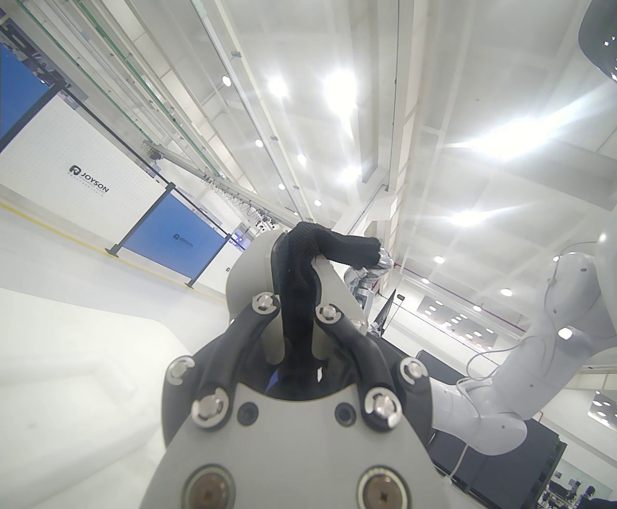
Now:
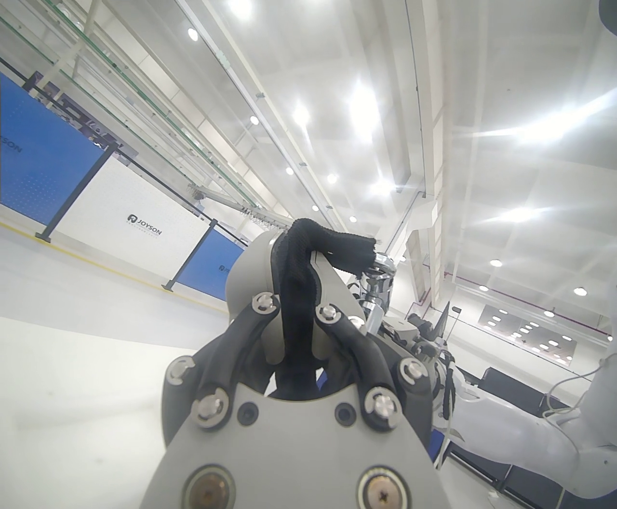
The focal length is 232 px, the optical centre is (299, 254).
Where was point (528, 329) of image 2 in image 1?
[458, 320]
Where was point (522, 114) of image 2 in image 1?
[485, 125]
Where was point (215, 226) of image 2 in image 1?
[172, 191]
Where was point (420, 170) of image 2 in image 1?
[386, 163]
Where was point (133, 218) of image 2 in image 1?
[76, 170]
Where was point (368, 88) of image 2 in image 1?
[349, 71]
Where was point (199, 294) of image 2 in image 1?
[149, 263]
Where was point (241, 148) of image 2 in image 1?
[208, 109]
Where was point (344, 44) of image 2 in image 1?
[332, 18]
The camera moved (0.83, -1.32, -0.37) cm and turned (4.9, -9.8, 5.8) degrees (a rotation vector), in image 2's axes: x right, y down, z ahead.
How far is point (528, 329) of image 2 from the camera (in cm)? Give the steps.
Match in image 1: (458, 320)
Lens distortion: too large to triangulate
Estimated depth ≈ 510.1 cm
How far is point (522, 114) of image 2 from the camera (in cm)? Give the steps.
Match in image 1: (485, 125)
Lens distortion: too large to triangulate
Estimated depth ≈ 244.4 cm
